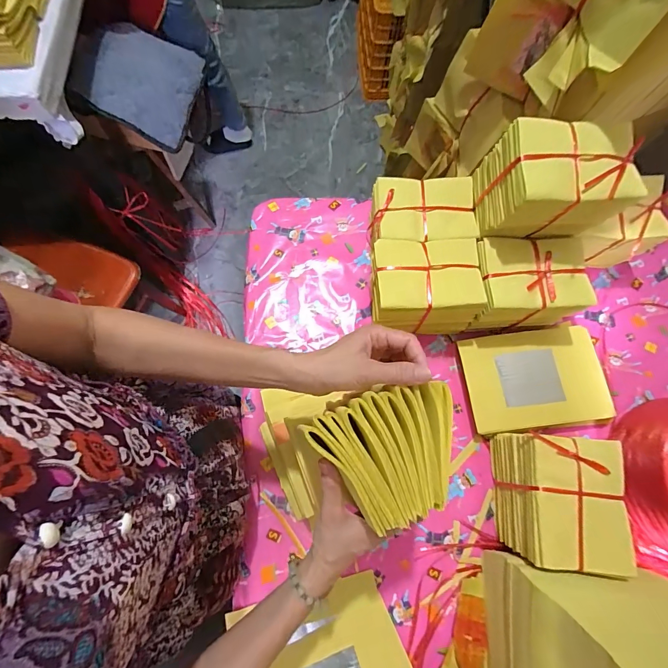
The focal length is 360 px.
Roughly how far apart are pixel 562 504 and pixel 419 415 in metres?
0.296

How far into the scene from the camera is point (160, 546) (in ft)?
0.881

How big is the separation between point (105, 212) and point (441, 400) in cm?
122.1

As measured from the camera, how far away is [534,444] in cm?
49.2

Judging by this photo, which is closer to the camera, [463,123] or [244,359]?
[244,359]

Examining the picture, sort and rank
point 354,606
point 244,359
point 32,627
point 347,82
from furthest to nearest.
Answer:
point 347,82, point 354,606, point 244,359, point 32,627

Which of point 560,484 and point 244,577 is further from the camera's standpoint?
point 244,577

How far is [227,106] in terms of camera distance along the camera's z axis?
1426mm

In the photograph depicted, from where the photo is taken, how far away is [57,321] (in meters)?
0.306

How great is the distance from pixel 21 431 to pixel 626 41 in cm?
67.7

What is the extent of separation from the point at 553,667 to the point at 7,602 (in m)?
0.505

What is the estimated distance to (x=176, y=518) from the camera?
300 millimetres

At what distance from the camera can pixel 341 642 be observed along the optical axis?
52.7cm

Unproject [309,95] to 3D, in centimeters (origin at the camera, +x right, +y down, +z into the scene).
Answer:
(-11.9, -114.1, 170.7)

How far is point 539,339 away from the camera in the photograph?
2.071 feet

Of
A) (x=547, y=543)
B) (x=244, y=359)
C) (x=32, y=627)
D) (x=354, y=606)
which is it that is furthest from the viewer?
(x=354, y=606)

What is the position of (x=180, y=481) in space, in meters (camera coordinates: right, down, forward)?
(-0.134, 0.129, 0.313)

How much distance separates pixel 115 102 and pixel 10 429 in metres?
1.066

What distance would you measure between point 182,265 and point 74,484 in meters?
1.316

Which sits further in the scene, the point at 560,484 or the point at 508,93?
the point at 508,93

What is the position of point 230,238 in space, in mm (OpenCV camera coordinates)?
(-446, -411, 1536)

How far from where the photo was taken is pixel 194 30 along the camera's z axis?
3.605ft

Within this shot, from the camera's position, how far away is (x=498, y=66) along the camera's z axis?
24.27 inches
